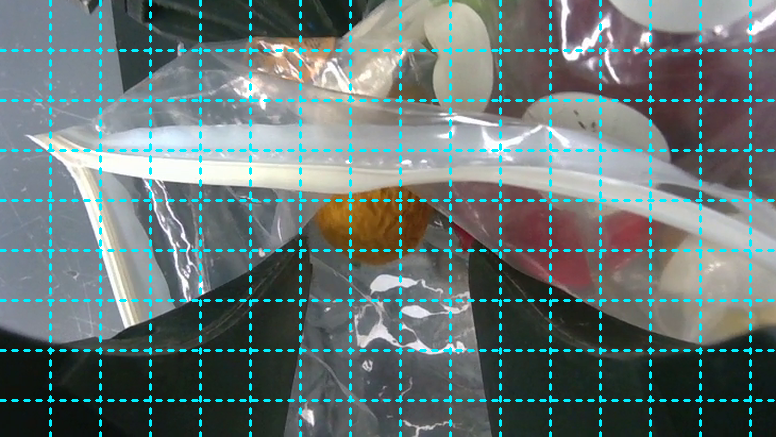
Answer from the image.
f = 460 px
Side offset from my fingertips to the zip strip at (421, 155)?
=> 7 mm to the right
